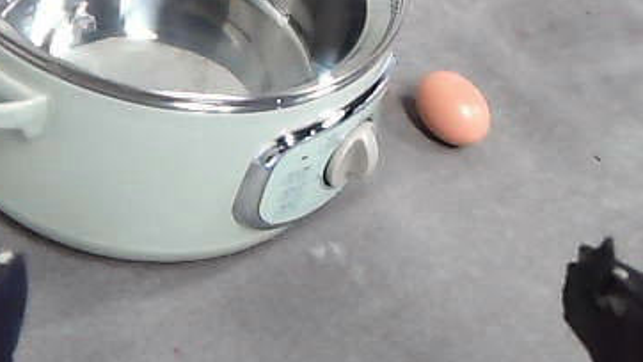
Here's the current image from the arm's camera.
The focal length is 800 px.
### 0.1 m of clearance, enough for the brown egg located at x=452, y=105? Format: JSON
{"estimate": true}

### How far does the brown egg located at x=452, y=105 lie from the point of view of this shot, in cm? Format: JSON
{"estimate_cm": 54.9}

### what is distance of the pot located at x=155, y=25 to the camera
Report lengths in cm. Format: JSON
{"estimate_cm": 53.7}

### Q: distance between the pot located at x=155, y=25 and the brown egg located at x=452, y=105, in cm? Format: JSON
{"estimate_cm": 20.7}

